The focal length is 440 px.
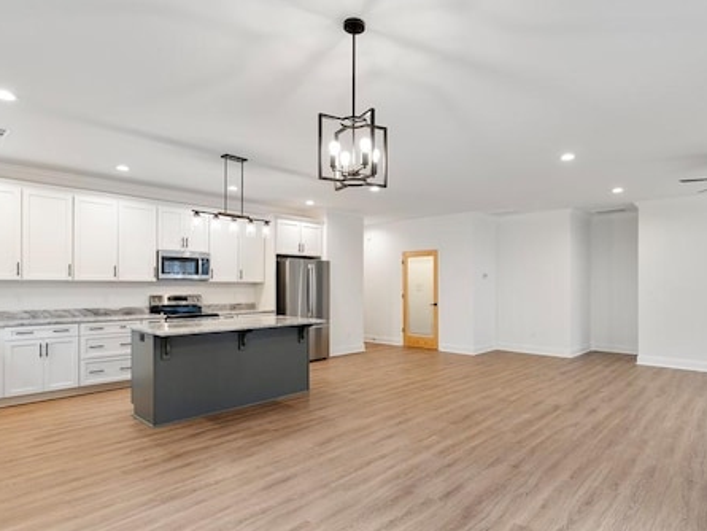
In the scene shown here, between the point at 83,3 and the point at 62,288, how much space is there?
178 inches

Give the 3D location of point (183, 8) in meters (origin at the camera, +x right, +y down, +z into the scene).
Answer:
(-0.86, -1.30, 2.34)

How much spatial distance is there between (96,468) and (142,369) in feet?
3.99

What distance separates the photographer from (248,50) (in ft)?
8.95

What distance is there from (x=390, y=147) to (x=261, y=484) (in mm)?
3251

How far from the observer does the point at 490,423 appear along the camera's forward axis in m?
4.16

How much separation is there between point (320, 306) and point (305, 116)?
175 inches

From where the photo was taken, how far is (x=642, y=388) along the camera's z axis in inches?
215

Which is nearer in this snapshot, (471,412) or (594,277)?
(471,412)

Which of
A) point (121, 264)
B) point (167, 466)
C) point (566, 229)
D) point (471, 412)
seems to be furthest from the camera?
point (566, 229)

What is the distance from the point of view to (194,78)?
10.2ft

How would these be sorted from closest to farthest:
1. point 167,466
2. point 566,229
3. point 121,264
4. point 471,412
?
point 167,466 < point 471,412 < point 121,264 < point 566,229

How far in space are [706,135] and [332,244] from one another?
5.68m

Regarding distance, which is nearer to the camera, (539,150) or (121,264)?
(539,150)

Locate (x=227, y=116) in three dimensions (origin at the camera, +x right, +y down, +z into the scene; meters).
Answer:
(-1.04, -1.23, 3.77)

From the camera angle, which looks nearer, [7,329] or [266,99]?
[266,99]

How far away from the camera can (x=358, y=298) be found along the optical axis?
862 cm

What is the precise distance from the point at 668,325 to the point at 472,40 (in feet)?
21.7

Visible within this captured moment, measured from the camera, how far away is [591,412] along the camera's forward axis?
14.7 ft

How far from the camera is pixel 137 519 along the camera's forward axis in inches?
99.8

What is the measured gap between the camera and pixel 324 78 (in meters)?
3.04

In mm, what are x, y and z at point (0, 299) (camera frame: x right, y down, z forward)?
(-4176, 423, 5385)

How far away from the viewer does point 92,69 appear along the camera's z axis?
299 cm
